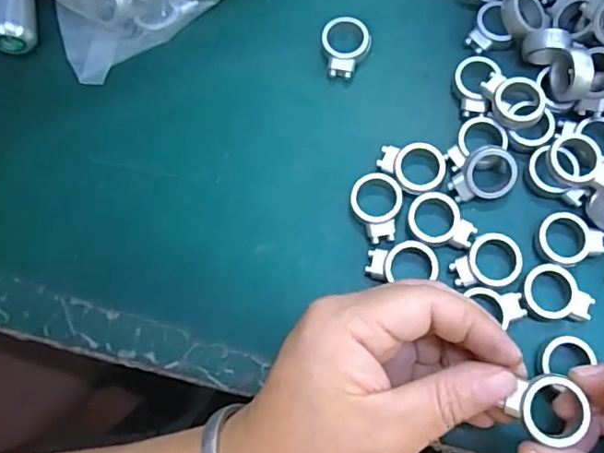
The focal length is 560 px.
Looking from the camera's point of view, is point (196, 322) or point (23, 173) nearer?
point (196, 322)

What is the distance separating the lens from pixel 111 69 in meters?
0.317

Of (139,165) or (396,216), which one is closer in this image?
(396,216)

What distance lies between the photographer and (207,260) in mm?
285

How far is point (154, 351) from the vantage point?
0.280m

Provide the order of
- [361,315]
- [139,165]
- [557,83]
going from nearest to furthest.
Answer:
[361,315] < [557,83] < [139,165]

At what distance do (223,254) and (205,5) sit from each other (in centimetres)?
14.0

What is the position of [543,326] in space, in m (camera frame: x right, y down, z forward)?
(0.116, 0.048, 0.257)

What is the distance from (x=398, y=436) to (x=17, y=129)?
24.6 cm

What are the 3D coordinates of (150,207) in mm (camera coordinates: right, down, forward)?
(-73, -10, 296)

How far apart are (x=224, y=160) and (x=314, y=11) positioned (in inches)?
3.91

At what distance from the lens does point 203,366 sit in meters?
0.275

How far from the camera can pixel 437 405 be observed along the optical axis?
0.662 feet

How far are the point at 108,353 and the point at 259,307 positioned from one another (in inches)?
2.82

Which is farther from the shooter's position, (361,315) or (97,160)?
(97,160)

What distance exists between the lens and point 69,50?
0.317 meters

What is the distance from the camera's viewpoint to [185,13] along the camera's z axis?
1.028 feet

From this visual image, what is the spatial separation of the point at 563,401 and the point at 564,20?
0.655 ft

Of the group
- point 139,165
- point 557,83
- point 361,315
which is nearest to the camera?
point 361,315

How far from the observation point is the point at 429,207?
274mm

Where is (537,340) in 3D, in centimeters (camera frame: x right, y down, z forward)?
(11.3, 5.5, 25.7)

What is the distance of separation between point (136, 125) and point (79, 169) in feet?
0.116

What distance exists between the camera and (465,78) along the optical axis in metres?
0.282
